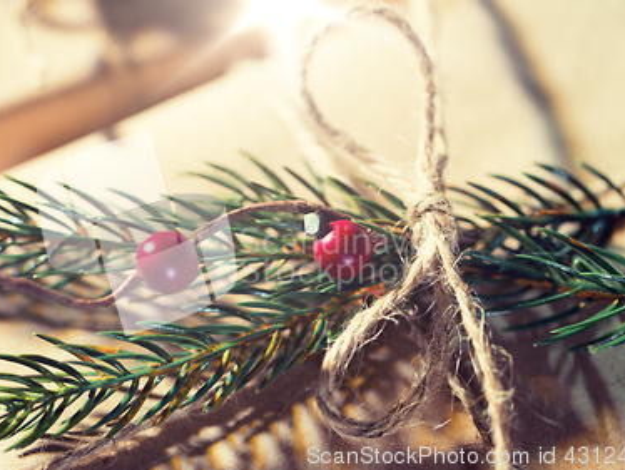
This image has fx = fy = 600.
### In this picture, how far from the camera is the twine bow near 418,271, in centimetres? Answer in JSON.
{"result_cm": 9.4}

